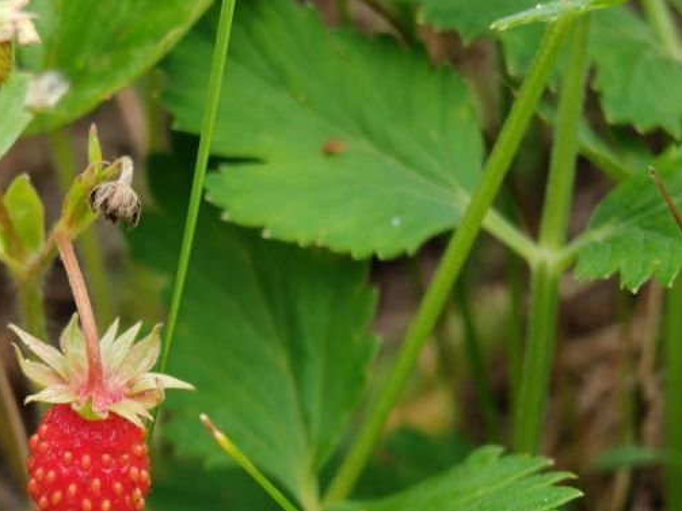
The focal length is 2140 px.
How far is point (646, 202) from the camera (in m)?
0.198
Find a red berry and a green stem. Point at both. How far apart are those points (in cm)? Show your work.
Red berry: at (87, 475), depth ≈ 18.2 cm
Green stem: at (448, 264), depth ≈ 19.5 cm
Offset in the image plane ≈ 3.7 cm
Depth offset = 19.5 − 18.2 = 1.3 cm
Total distance = √(offset in the image plane² + depth offset²) = √(3.7² + 1.3²) = 3.9 cm
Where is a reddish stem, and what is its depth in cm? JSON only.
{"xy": [82, 311], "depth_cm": 18.0}
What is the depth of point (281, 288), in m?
0.225
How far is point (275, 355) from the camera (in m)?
0.225
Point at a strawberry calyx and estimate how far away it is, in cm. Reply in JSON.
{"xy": [102, 380], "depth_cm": 18.6}
